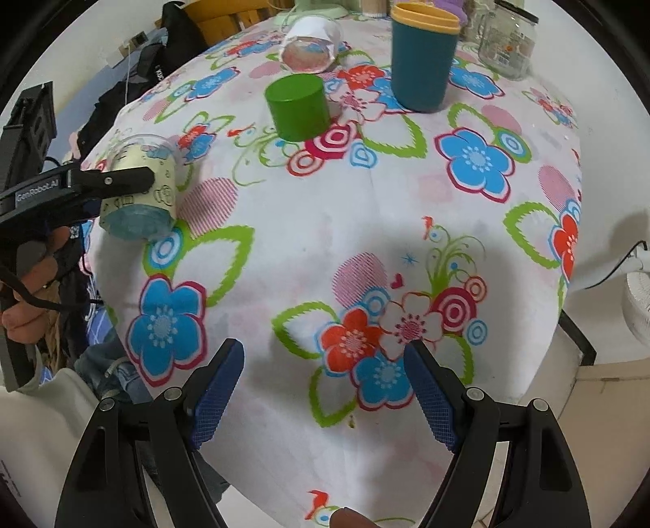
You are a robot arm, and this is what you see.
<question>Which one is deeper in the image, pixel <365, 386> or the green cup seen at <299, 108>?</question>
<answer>The green cup seen at <299, 108></answer>
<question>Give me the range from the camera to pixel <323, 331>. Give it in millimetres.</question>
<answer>149 mm</answer>
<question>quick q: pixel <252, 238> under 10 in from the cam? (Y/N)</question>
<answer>Y</answer>
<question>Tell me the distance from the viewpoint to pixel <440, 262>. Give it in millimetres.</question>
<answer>151 mm</answer>
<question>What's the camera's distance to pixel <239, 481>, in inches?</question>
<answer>5 in</answer>
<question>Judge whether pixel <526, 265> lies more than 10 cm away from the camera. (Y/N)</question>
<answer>Y</answer>
